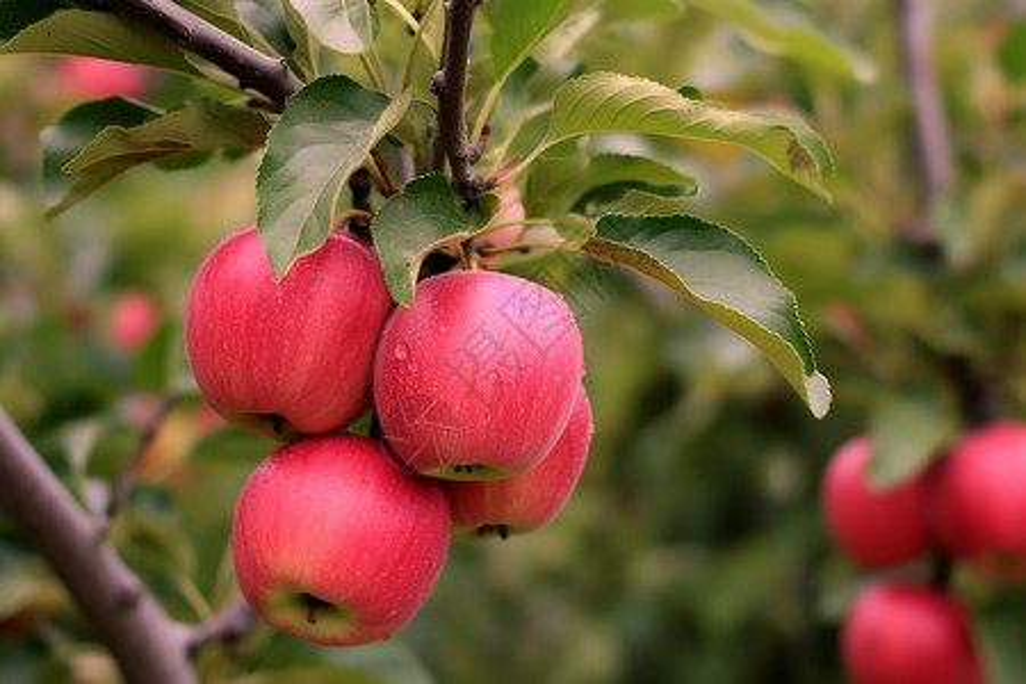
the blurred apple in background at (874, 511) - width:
7.4 centimetres
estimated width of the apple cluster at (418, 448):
12.4 centimetres
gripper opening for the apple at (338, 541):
6.9 centimetres
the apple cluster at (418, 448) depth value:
51.2 centimetres
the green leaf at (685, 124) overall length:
8.9 centimetres
